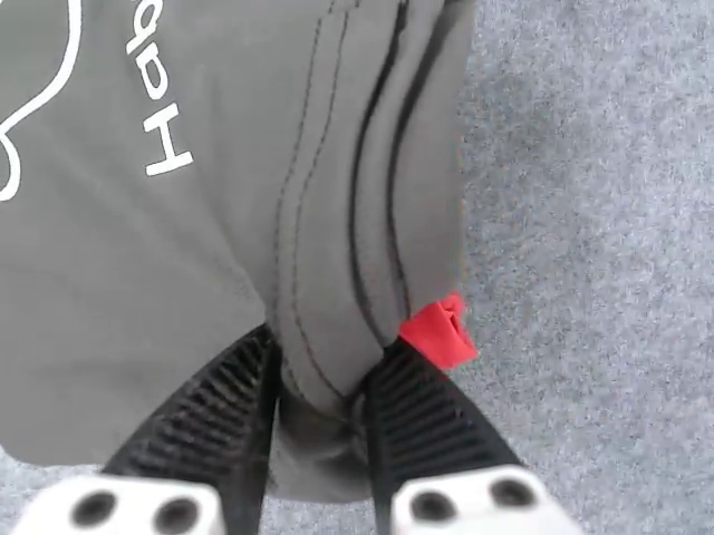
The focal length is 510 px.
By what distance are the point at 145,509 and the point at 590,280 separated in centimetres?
21.4

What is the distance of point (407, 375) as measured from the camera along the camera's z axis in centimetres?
10.9

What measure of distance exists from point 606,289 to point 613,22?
0.12 meters

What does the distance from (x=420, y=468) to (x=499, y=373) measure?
16.3 centimetres

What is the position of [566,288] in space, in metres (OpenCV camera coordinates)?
(0.099, 0.012, 0.232)

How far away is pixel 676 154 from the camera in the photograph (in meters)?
0.23

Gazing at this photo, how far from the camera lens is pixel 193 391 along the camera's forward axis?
100 mm

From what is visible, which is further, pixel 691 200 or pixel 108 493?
pixel 691 200

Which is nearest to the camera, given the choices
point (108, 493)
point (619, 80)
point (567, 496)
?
point (108, 493)

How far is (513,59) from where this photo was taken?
21.7cm

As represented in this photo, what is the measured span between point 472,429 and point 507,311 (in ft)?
0.49

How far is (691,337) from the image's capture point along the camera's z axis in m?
0.24

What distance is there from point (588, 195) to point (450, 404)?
0.17 metres

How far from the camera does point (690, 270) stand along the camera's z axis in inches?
9.23

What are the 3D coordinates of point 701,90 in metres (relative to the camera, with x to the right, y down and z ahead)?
(0.155, -0.076, 0.224)

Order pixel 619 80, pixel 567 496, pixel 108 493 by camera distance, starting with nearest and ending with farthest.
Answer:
pixel 108 493, pixel 619 80, pixel 567 496

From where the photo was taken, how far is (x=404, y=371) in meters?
0.11

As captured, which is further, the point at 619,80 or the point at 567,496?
the point at 567,496

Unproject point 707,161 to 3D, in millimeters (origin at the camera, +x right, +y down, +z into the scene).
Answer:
(161, -46, 228)

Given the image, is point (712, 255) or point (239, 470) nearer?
point (239, 470)

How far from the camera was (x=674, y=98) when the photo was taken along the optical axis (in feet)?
0.73

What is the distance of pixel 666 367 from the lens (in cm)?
24.0

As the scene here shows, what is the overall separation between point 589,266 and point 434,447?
0.17m
